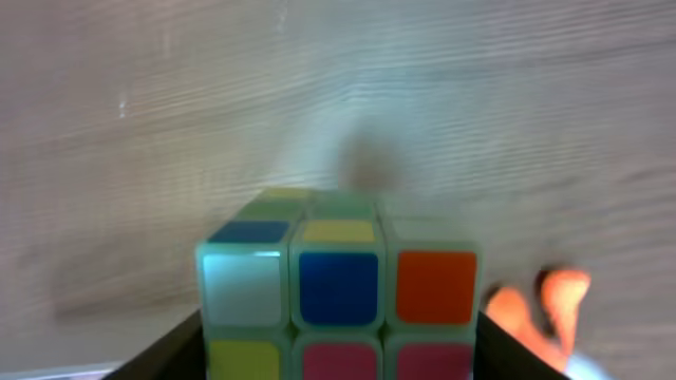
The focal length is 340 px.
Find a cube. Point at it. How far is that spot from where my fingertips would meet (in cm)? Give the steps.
Where the fingertips would meet: at (334, 314), depth ≈ 9.5 cm
Cube: at (336, 265), depth ≈ 6.4 cm
Ahead = object depth - fingertip depth = 6.4 - 9.5 = -3.1 cm
Right of the fingertips ≈ 0.0 cm
Down from the fingertips ≈ -2.0 cm
Straight-line distance = √(ahead² + right² + down²) = √((-3.1)² + 0.0² + (-2.0)²) = 3.7 cm
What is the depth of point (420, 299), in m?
0.065
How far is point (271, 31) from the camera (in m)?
0.265
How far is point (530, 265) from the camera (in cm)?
25.8
